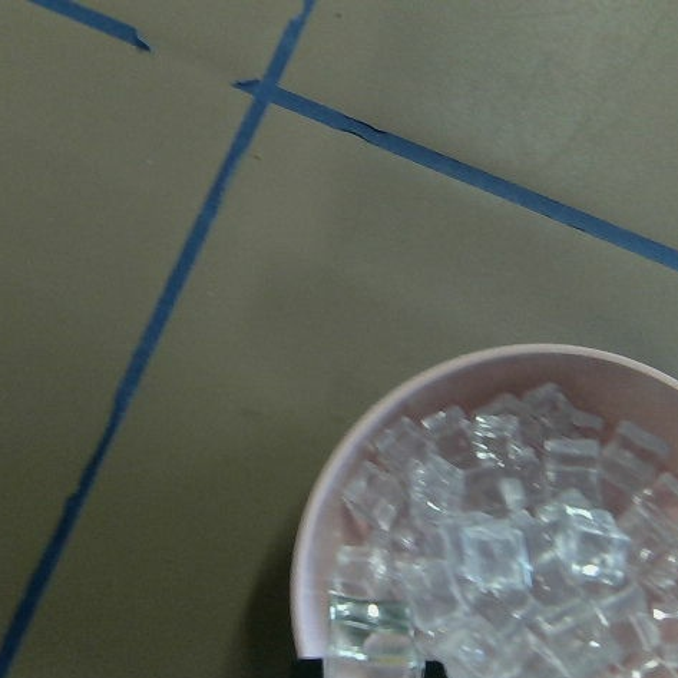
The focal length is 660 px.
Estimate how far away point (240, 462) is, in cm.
36.8
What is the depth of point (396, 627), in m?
0.16
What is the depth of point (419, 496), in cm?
30.5
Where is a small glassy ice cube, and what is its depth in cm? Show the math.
Position in the image: (496, 562)
Edge pixels: (495, 521), (495, 589)
Apparent size = 589 - 521 = 68 px
Physical size: about 3.0 cm
Depth = focal length * physical size / apparent size = 660 * 3.0 / 68 = 29.1 cm
